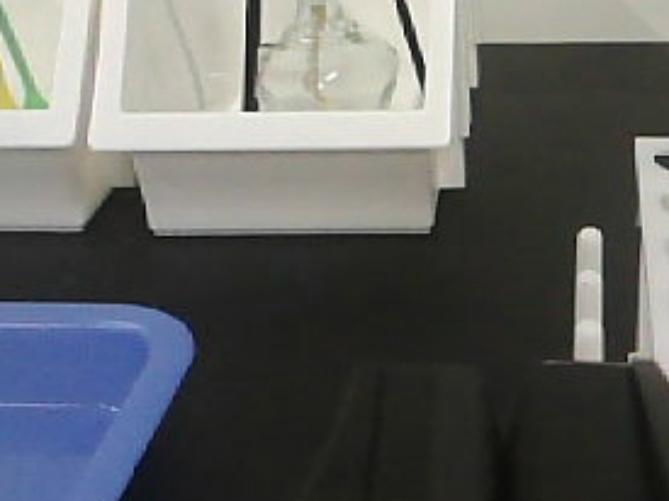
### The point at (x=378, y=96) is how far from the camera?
Approximately 60.7 centimetres

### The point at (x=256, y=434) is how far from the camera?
Approximately 43.0 centimetres

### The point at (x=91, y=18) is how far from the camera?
Approximately 54.0 centimetres

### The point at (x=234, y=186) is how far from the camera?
Approximately 54.2 centimetres

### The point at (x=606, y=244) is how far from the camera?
Approximately 52.3 centimetres

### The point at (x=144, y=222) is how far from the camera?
Approximately 57.9 centimetres

